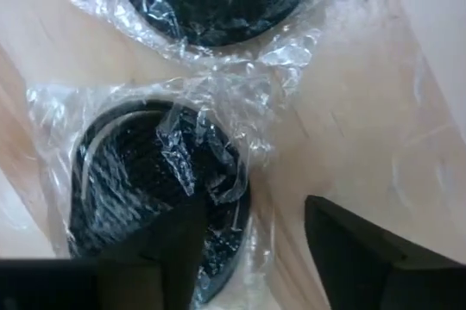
From the gripper's perspective, how far above or below its aim is the wrap there at (x=224, y=185)? Give it in m. Answer in a sentence.
In the gripper's frame, the wrap there at (x=224, y=185) sits relative to its pointing line, up or down, at 0.013 m up.
In order to align with the wrap there at (x=224, y=185), should the arm translate left or right? Answer in a sentence.
Relative to the gripper, the wrap there at (x=224, y=185) is on the left.
